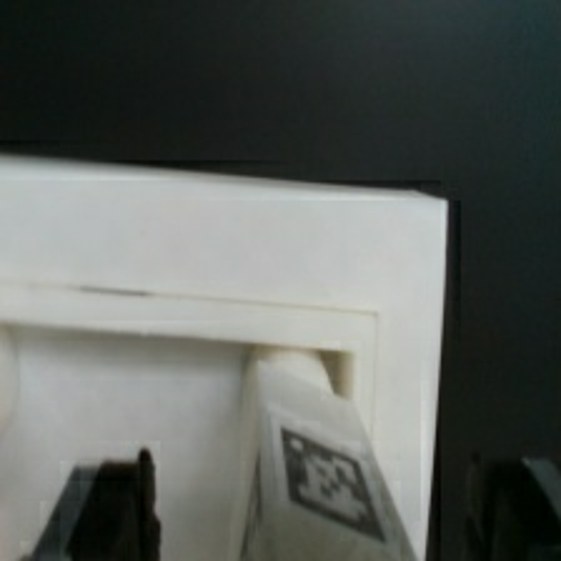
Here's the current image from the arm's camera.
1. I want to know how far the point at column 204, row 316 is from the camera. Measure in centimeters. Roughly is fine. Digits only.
12
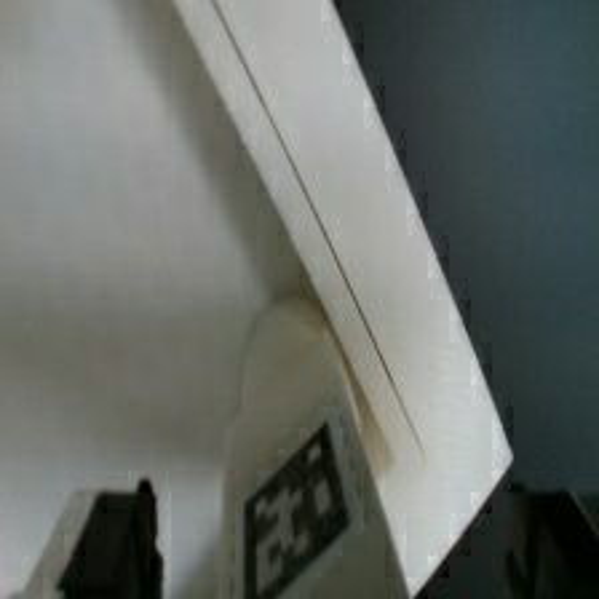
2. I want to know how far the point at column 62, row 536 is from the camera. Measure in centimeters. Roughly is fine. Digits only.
7
